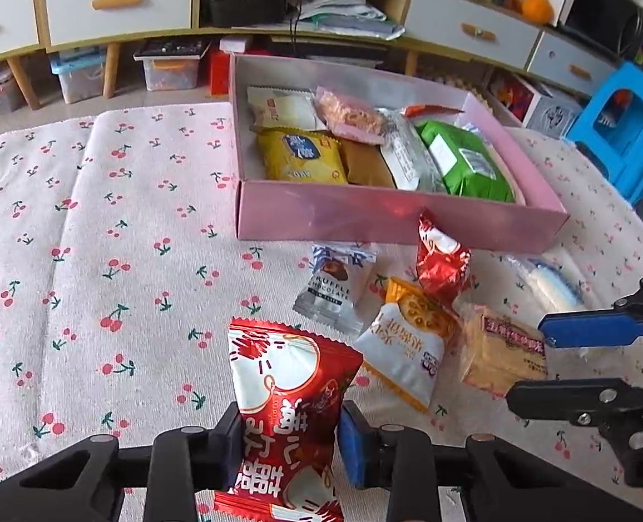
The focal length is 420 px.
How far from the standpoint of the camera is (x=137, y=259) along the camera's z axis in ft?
0.742

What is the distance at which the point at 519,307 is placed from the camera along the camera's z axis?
266mm

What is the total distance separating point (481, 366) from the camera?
0.527 ft

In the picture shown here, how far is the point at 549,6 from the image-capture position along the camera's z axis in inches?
38.31

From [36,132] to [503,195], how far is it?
0.395 m

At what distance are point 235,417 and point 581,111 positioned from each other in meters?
1.642

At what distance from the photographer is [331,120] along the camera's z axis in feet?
0.998

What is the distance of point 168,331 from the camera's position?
0.653ft

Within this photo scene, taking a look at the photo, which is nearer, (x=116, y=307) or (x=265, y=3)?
(x=116, y=307)

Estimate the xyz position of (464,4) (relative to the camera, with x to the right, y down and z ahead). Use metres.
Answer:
(0.409, -0.733, 0.953)

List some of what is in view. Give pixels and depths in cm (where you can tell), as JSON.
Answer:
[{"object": "blue plastic stool", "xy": [639, 125]}, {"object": "cherry-print cloth", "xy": [16, 299], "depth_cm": 19.1}, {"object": "truffle chocolate packet", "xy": [336, 287], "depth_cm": 21.7}, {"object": "pink box", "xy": [383, 214], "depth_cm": 25.0}]

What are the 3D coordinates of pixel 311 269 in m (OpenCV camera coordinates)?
(-0.006, 0.005, 0.242)

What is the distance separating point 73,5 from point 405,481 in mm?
1097

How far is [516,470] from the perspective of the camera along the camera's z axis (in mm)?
78

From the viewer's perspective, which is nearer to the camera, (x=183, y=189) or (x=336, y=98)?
(x=183, y=189)

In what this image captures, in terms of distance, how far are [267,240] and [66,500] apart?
0.206 meters

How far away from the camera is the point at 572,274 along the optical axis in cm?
30.5

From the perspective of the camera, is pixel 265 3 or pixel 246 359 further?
pixel 265 3
